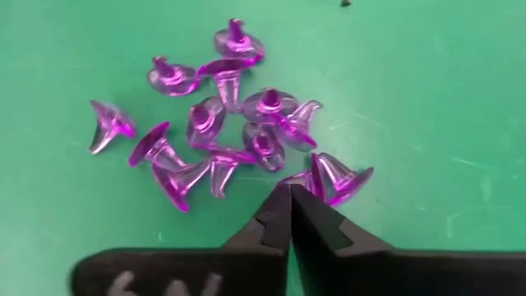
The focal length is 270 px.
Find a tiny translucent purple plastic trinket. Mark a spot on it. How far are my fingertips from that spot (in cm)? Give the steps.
Where the fingertips would meet: at (290, 195), depth ≈ 10.9 cm
Tiny translucent purple plastic trinket: at (116, 123), depth ≈ 11.7 cm
Ahead = object depth - fingertip depth = 11.7 - 10.9 = 0.8 cm
Right of the fingertips ≈ -7.6 cm
Down from the fingertips ≈ -3.0 cm
Straight-line distance = √(ahead² + right² + down²) = √(0.8² + (-7.6)² + (-3.0)²) = 8.2 cm
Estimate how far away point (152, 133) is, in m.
0.111
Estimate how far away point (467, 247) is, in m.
0.111
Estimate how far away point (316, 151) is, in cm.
11.8
